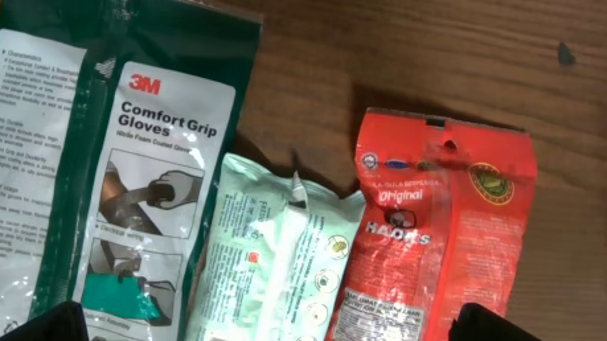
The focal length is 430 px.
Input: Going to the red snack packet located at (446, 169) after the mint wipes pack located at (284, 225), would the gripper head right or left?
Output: right
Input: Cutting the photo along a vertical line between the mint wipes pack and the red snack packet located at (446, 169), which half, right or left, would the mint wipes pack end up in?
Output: left
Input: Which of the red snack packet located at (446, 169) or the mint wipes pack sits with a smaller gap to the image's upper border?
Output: the red snack packet
